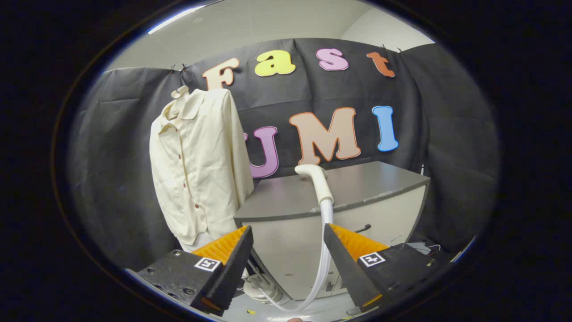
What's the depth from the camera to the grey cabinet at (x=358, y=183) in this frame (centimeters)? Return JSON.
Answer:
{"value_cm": 41.2}
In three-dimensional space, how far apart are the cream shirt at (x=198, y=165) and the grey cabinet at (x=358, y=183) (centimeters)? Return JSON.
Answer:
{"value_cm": 48.7}
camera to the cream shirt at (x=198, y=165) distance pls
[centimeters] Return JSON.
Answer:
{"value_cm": 35.9}
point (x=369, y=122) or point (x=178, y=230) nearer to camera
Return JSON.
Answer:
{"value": "point (x=178, y=230)"}
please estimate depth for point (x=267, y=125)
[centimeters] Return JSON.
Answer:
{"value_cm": 70.8}
